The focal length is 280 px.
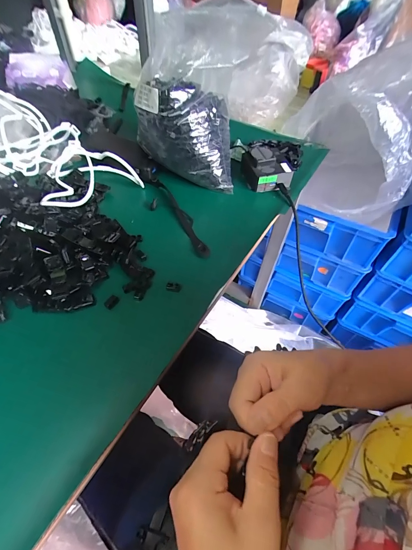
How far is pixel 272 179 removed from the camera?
490 mm

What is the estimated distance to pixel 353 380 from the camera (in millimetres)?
267

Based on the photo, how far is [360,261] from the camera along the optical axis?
82.8 centimetres

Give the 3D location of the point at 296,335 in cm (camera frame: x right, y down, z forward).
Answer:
(31.4, 21.1, 97.1)

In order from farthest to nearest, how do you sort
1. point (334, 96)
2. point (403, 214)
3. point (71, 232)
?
point (403, 214) > point (334, 96) > point (71, 232)

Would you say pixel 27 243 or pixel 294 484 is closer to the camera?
pixel 294 484

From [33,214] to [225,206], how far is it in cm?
30.1

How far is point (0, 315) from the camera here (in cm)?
32.6

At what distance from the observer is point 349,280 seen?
0.88 metres

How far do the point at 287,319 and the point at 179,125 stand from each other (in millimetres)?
921

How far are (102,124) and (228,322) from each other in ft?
2.03

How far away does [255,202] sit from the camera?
19.78 inches

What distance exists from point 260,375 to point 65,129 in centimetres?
54.5

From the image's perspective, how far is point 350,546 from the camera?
7.96 inches

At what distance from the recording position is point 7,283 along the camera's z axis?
330 millimetres

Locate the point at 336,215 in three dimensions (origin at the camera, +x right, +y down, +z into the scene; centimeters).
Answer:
(34.9, -15.7, 75.4)

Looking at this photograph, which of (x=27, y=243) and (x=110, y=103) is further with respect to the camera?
(x=110, y=103)

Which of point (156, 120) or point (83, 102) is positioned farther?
point (83, 102)

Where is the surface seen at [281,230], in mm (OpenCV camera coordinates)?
(226, -133, 846)

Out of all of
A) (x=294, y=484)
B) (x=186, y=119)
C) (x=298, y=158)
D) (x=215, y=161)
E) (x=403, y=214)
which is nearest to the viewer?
(x=294, y=484)

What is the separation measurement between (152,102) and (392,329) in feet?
3.15

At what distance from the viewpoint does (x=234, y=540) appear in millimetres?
154

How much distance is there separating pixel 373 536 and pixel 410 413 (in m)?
0.11
